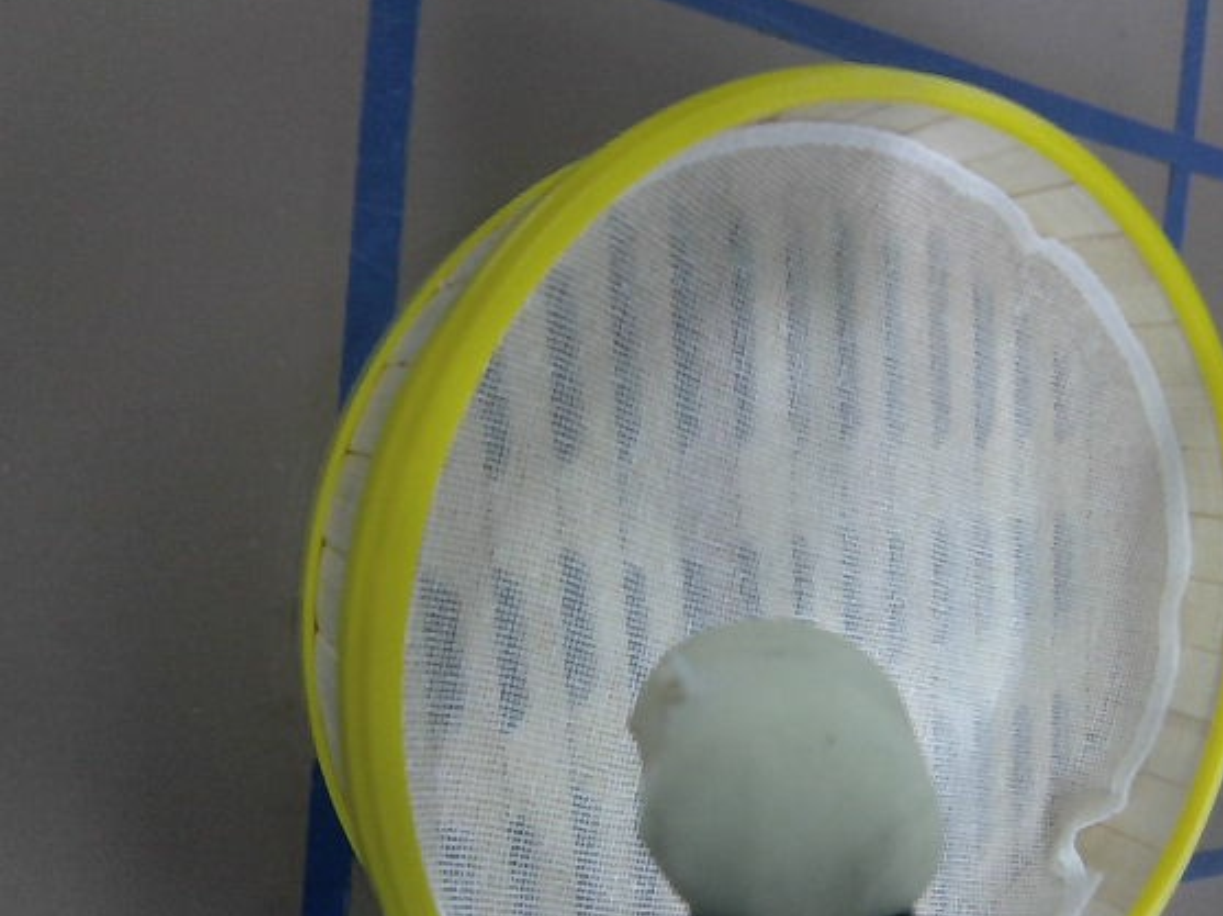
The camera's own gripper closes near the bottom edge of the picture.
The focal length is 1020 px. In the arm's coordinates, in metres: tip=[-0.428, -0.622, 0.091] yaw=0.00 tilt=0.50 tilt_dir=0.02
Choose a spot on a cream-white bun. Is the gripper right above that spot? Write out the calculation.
Cream-white bun: pixel (780, 785)
Spot straight below the gripper: (635, 770)
Gap right in the image: about -0.013 m (measured parallel to the ground, though from here the point appears right of the landing spot)
Gap up in the image: about 0.024 m
Image right, in the arm's axes = (cos(yaw), sin(yaw)) = (cos(0.00), sin(0.00)) = (1.000, 0.000)
Image up, in the arm's axes = (-sin(yaw), cos(yaw)) = (0.000, 1.000)
Move = gap right * image right + gap up * image up = -0.013 * (1.000, 0.000) + 0.024 * (0.000, 1.000) = (-0.013, 0.024) m
Goal = tip + move = (-0.428, -0.622) + (-0.013, 0.024) = (-0.441, -0.598) m
Length of the move = sqrt((-0.013)^2 + 0.024^2) = 0.027 m
Lined up (within 0.02 m)? 0.027 >= 0.02, so no
